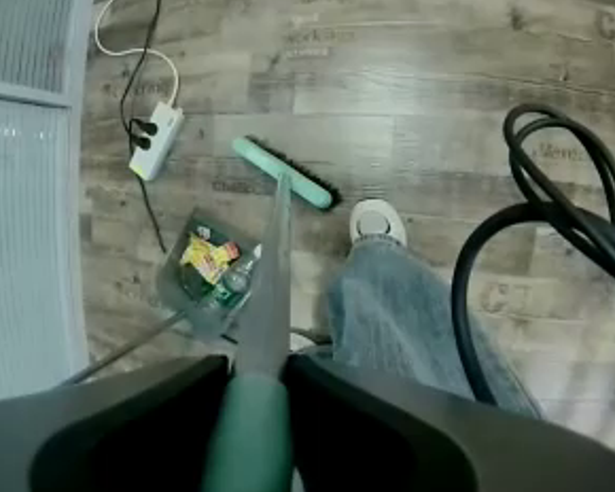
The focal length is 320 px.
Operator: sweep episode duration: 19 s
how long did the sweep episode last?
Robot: 19 s
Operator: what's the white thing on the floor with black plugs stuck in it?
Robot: a power strip
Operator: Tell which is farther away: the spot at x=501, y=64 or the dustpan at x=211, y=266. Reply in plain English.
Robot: The dustpan at x=211, y=266 sits farther back.
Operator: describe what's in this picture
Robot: A gripper holds a green-handled broom over a wood-look floor, with a dustpan of litter, a power strip, a thick black cable and a person's jeans-clad leg and white shoe in view.
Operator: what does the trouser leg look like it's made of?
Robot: blue denim
